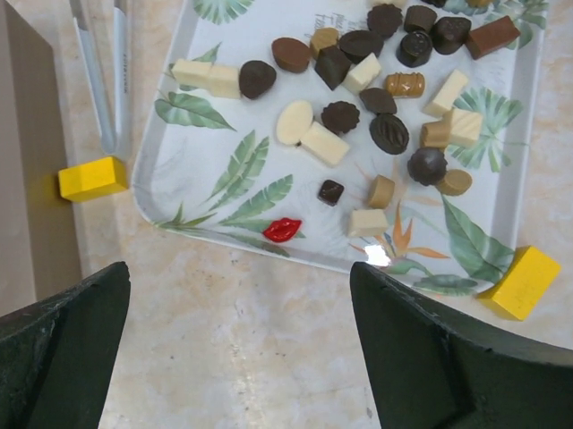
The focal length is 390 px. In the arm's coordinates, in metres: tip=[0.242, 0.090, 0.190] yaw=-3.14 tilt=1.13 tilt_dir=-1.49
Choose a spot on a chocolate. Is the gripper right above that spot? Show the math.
Chocolate: at (388, 129)
Going straight down, the gripper lands at: (278, 295)
Error right in the image: about 0.092 m
Error up in the image: about 0.130 m
Image right, in the arm's axes = (cos(yaw), sin(yaw)) = (cos(-3.14), sin(-3.14)) = (-1.000, -0.002)
Image up, in the arm's axes = (-sin(yaw), cos(yaw)) = (0.002, -1.000)
Move = error right * image right + error up * image up = 0.092 * (-1.000, -0.002) + 0.130 * (0.002, -1.000) = (-0.092, -0.130) m
Target = tip + move = (0.242, 0.090) + (-0.092, -0.130) = (0.150, -0.040) m
Distance to move = sqrt((-0.092)^2 + (-0.130)^2) = 0.159 m
Lined up (within 0.02 m)? 0.159 >= 0.02, so no
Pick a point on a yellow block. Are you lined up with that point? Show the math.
Yellow block: at (511, 298)
Going straight down, the gripper lands at: (278, 295)
Error right in the image: about 0.167 m
Error up in the image: about -0.004 m
Image right, in the arm's axes = (cos(yaw), sin(yaw)) = (cos(-3.14), sin(-3.14)) = (-1.000, -0.002)
Image up, in the arm's axes = (-sin(yaw), cos(yaw)) = (0.002, -1.000)
Move = error right * image right + error up * image up = 0.167 * (-1.000, -0.002) + (-0.004) * (0.002, -1.000) = (-0.167, 0.004) m
Target = tip + move = (0.242, 0.090) + (-0.167, 0.004) = (0.075, 0.094) m
Distance to move = sqrt((-0.167)^2 + 0.004^2) = 0.167 m
Lined up (within 0.02 m)? 0.167 >= 0.02, so no
